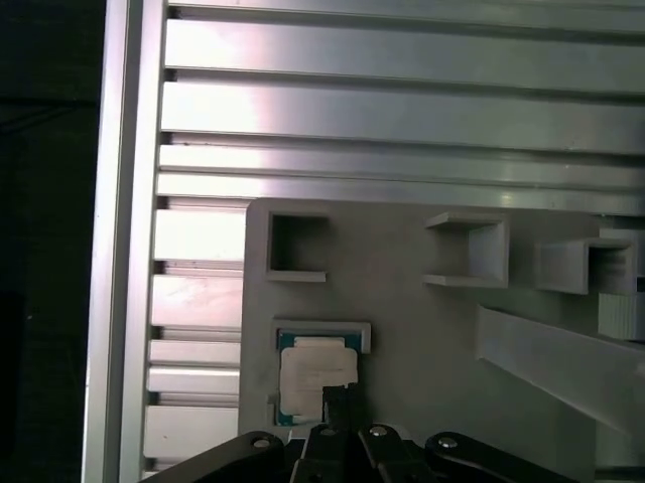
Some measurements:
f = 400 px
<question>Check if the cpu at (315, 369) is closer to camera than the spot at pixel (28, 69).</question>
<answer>yep</answer>
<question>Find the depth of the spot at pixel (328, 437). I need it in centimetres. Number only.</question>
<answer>11.3</answer>
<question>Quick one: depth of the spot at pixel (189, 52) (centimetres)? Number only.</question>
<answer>24.7</answer>
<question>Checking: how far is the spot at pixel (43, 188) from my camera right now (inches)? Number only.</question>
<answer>42.2</answer>
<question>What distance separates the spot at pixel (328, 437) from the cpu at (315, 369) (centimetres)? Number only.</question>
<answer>11.1</answer>
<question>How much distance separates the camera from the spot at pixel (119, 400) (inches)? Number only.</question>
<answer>9.5</answer>
